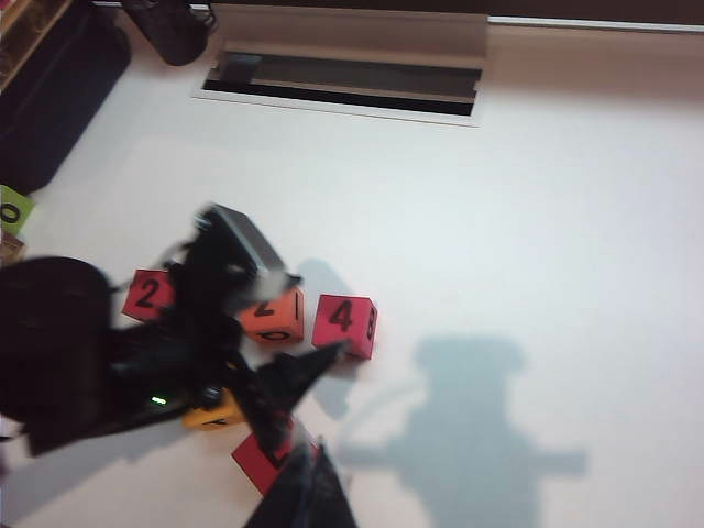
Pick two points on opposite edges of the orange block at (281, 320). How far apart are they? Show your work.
Real size ≈ 6.0 cm
Opposite edges: (249, 336), (303, 311)
Size in the image = √((303 − 249)² + (336 − 311)²) = 60 px
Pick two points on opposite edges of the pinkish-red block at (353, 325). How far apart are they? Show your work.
Real size ≈ 5.8 cm
Opposite edges: (316, 320), (374, 329)
Size in the image = √((374 − 316)² + (329 − 320)²) = 59 px
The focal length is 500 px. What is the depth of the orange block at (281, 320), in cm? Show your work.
Distance = focal length × real size ÷ size in the image = 500 × 6.0 ÷ 60 = 50.0 cm
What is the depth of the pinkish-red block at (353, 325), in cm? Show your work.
Distance = focal length × real size ÷ size in the image = 500 × 5.8 ÷ 59 = 49.2 cm
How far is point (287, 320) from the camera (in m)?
0.485
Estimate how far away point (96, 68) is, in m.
0.697
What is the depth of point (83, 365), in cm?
24.9
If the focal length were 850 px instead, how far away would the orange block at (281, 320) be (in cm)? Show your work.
Distance = focal length × real size ÷ size in the image = 850 × 6.0 ÷ 60 = 85.0 cm
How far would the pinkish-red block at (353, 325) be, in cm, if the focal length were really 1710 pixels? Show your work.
Distance = focal length × real size ÷ size in the image = 1710 × 5.8 ÷ 59 = 168.1 cm
